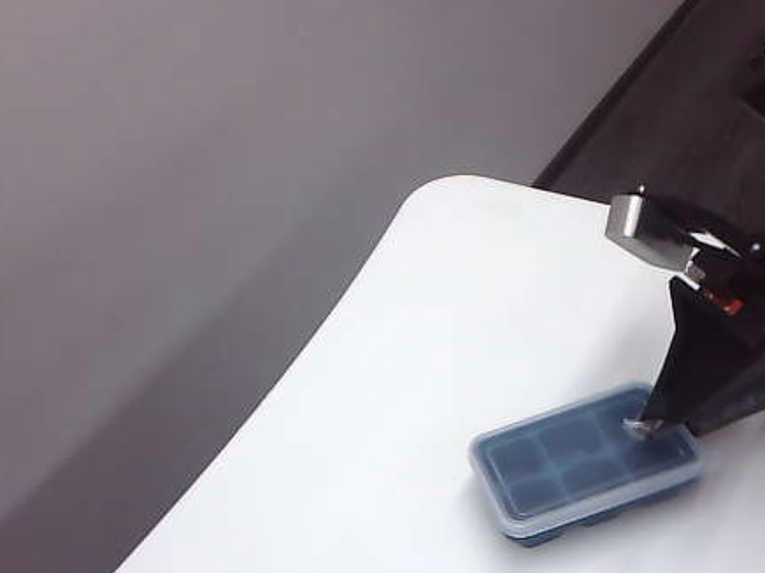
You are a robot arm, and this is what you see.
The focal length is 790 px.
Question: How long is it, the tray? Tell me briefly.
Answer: Probably 102 mm.

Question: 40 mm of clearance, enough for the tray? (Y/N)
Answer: N

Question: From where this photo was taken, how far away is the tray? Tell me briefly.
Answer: The tray sits about 427 mm away.

